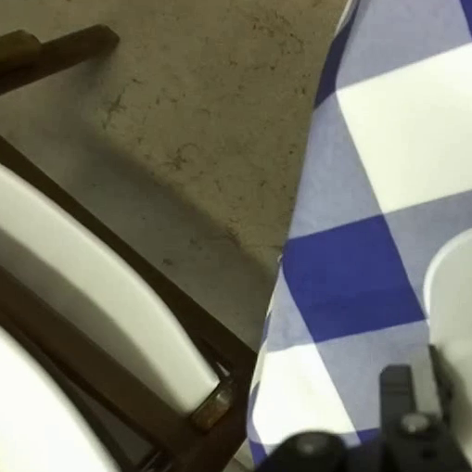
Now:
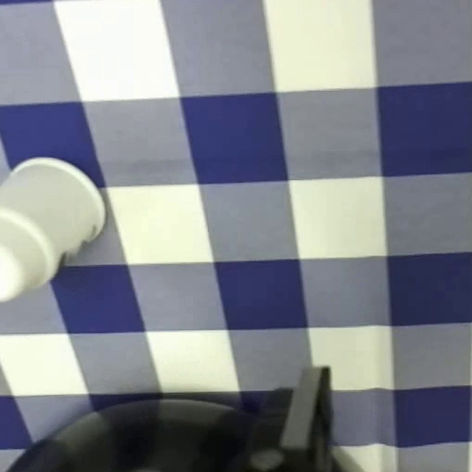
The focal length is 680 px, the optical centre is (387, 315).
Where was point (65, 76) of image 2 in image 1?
out of view
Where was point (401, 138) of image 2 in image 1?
out of view
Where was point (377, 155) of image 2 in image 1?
out of view
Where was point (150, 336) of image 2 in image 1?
out of view
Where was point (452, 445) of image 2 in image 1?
out of view
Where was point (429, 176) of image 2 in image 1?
out of view
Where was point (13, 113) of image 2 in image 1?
out of view
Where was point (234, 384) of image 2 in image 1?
out of view
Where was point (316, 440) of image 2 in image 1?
on the gripper
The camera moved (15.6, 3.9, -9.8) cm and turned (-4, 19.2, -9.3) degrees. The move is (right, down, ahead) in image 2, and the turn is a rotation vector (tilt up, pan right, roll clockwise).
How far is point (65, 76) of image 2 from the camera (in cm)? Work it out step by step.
Match in image 1: out of view, so can't triangulate
Depth ≈ 29.9 cm
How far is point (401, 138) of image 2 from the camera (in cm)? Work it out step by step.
Match in image 1: out of view, so can't triangulate
Depth ≈ 31.0 cm
